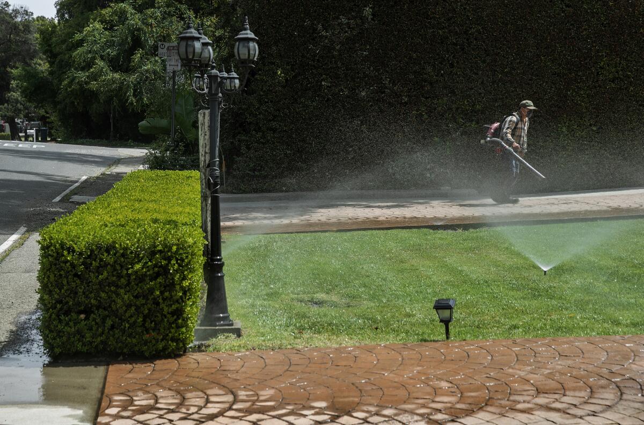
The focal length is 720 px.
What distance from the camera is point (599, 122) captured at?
1812cm

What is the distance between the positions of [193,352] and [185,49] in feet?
12.8

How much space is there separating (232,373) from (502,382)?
192cm

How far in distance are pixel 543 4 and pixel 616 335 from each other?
43.5ft

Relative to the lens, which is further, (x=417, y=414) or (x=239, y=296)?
(x=239, y=296)

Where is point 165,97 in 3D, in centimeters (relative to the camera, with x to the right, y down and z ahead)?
(-419, -307, 1919)

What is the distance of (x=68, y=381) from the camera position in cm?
516

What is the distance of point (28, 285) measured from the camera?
841cm

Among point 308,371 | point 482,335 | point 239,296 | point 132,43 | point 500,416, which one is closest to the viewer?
point 500,416

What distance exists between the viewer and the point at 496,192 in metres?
15.0

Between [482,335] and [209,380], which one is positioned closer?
[209,380]

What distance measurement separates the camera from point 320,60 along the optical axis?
1731 centimetres

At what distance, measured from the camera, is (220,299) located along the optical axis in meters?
6.66

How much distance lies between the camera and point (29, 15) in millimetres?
70375

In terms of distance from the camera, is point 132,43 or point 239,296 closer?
point 239,296

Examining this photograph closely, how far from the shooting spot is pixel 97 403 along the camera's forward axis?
4.70 m

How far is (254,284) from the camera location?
8578mm

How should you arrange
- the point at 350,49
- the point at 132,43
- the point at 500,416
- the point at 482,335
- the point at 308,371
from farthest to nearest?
the point at 132,43, the point at 350,49, the point at 482,335, the point at 308,371, the point at 500,416

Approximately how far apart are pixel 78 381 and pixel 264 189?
12.1m

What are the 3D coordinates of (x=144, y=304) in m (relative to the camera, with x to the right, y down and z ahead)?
(-1.40, 0.72, 5.66)

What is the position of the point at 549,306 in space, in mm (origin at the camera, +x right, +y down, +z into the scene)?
(2314, 954, 7285)

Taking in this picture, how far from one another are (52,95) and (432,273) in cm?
4564

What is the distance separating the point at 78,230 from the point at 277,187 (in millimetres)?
11405
